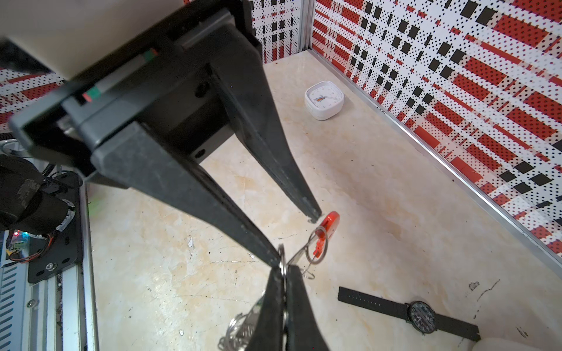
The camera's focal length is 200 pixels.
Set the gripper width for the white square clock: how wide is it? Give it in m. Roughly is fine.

0.10

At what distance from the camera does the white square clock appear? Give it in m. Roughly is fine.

0.53

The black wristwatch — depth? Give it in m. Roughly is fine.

0.31

